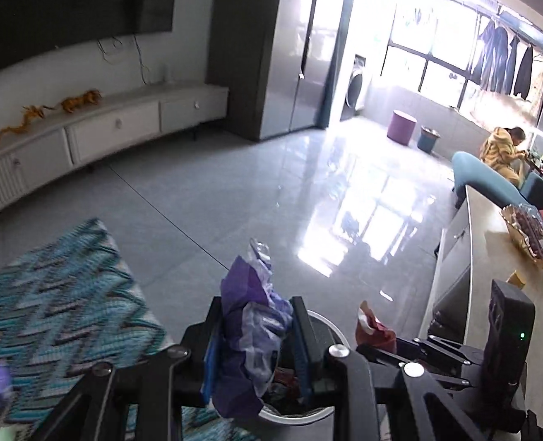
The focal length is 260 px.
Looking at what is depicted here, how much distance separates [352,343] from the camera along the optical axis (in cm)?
74.0

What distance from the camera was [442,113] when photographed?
2.654 m

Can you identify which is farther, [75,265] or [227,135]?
[227,135]

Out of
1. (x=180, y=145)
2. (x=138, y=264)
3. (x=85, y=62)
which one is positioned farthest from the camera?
(x=180, y=145)

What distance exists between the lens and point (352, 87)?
2653 mm

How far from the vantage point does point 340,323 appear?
800mm

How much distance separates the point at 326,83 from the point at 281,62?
2.614 ft

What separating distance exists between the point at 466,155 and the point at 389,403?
7.568 ft

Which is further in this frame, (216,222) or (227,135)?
(227,135)

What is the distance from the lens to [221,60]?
164.1 cm

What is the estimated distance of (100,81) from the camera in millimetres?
1144

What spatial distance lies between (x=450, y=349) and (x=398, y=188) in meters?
1.753

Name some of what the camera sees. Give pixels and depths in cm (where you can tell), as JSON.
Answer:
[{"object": "TV cabinet", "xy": [96, 132], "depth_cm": 108.6}, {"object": "blue zigzag rug", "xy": [50, 289], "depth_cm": 21.9}, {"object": "white trash bin", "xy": [328, 327]}, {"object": "snack tray", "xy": [531, 236]}, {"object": "person", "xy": [504, 149]}, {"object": "crumpled purple wrapper", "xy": [249, 322], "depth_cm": 9.4}]

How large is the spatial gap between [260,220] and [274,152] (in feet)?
2.527

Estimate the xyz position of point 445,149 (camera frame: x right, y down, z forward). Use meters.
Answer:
(2.418, -1.018, 2.828)

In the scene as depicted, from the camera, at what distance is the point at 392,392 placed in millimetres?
59

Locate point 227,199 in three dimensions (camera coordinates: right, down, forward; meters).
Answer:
(-0.213, -0.105, 1.231)

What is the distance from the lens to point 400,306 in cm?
89.3
